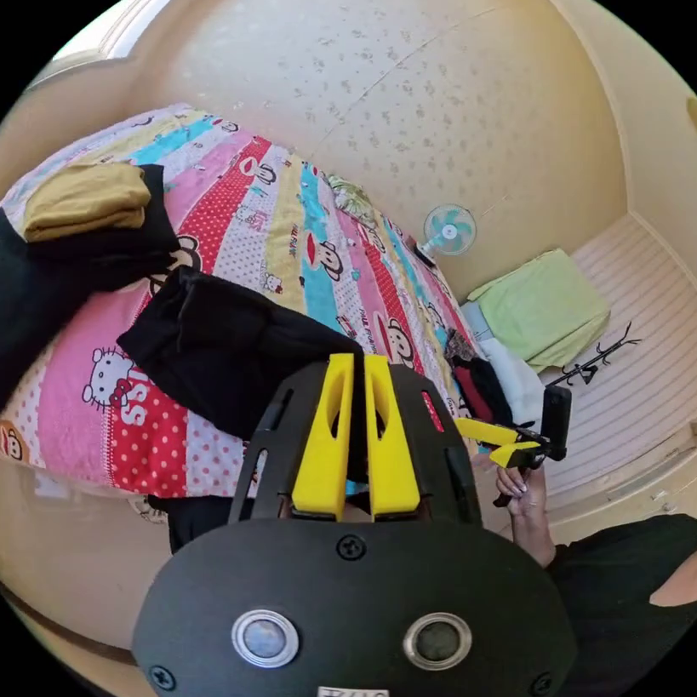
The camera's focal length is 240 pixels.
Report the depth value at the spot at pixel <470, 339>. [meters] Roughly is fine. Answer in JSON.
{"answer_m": 1.3}
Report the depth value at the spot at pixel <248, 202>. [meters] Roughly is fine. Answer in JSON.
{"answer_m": 0.6}
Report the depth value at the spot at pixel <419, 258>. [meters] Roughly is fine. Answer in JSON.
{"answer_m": 1.5}
